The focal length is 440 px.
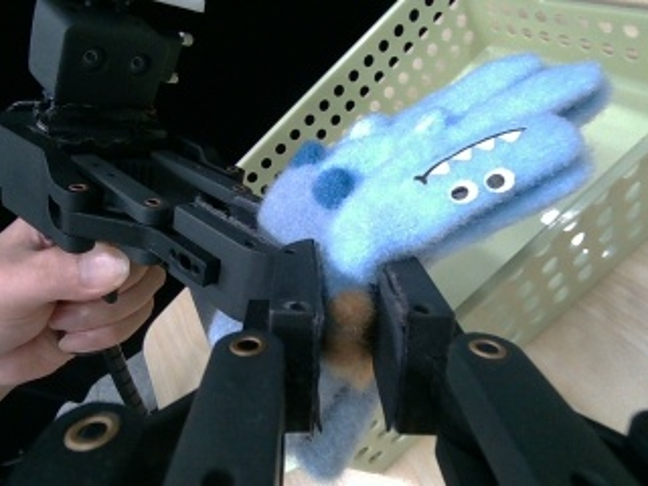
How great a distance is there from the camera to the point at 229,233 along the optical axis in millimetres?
123

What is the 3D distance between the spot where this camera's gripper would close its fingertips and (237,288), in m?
0.028

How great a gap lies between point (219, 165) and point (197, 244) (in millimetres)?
67

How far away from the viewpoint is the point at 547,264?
0.189 metres

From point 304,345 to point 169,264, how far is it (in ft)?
0.249

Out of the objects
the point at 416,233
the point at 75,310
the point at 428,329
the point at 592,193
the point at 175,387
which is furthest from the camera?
the point at 175,387

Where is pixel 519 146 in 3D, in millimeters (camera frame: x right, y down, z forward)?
(37, -18, 87)

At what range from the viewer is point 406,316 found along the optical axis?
7.3 centimetres

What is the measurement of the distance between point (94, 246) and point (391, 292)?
0.385ft

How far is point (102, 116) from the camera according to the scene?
17.7 cm

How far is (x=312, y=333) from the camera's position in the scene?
2.82 inches

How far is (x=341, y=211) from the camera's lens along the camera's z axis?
10.3 centimetres

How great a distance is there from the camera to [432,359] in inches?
2.89

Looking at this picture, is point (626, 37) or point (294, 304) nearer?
point (294, 304)

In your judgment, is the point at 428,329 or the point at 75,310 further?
the point at 75,310

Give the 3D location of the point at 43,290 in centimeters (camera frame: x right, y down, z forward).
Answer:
(-10.6, 1.8, 15.9)

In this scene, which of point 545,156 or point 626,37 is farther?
point 626,37

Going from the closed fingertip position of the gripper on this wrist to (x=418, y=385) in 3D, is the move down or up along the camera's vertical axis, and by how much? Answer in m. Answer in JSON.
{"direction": "down", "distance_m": 0.017}

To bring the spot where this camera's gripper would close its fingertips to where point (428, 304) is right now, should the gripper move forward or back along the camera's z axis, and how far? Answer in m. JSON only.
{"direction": "back", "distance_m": 0.037}

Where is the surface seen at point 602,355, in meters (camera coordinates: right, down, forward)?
(0.130, 0.053, 0.214)

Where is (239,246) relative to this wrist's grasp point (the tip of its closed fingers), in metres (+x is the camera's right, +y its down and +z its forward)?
(-0.025, -0.006, 0.006)

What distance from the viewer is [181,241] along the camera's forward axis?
129 mm

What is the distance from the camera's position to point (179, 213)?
0.130 m

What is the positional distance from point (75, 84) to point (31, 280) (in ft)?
0.253

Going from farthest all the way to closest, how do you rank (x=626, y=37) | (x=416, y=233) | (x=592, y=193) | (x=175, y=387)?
(x=175, y=387)
(x=626, y=37)
(x=592, y=193)
(x=416, y=233)

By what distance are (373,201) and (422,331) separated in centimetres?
3.6

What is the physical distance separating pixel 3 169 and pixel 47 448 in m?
0.143
